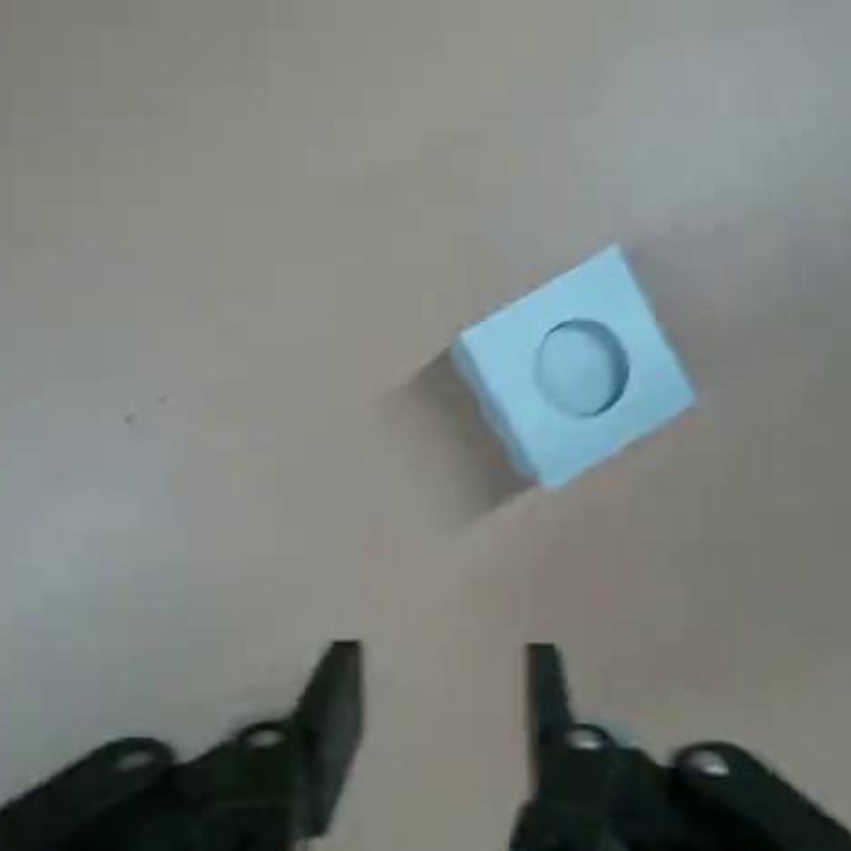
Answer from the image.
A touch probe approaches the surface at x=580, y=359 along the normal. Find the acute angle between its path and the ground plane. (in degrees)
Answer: 88°
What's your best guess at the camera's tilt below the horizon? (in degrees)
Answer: 87°
